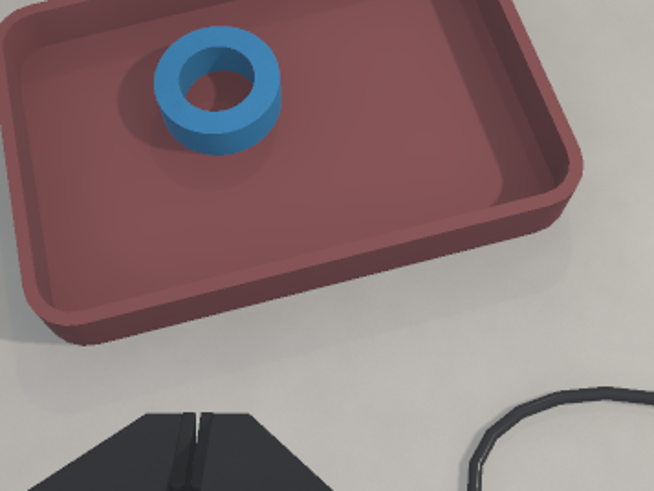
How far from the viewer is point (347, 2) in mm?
410

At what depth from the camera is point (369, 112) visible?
0.389m

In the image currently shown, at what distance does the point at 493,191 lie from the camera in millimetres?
375

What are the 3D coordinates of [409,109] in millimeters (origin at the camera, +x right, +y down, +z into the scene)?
(35, -59, 389)

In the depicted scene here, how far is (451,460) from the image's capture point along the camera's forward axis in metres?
0.339

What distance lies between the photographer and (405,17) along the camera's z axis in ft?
1.335

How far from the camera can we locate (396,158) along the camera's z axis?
0.380 meters

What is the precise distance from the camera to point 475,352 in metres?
0.353

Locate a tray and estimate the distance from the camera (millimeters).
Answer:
(339,160), 380 millimeters

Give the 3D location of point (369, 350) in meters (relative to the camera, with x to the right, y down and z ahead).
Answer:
(0.016, 0.040, 0.353)

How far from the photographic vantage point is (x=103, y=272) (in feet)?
1.185
